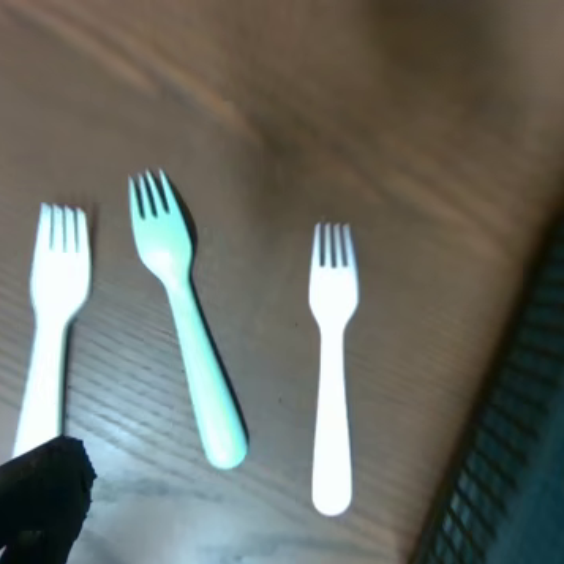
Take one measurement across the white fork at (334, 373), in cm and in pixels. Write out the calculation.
Real span: about 16.1 cm
Edge pixels: (334, 225), (334, 514)
Span in pixels = 514 - 225 = 289 px
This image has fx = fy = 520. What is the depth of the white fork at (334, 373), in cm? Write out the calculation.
Distance from the camera = focal length * real span / span in pixels = 520 * 16.1 / 289 = 29.0 cm
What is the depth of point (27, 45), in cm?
25.0
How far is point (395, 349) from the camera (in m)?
0.29
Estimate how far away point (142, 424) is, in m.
0.27
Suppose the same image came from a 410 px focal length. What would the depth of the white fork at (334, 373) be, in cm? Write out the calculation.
Distance from the camera = focal length * real span / span in pixels = 410 * 16.1 / 289 = 22.8 cm
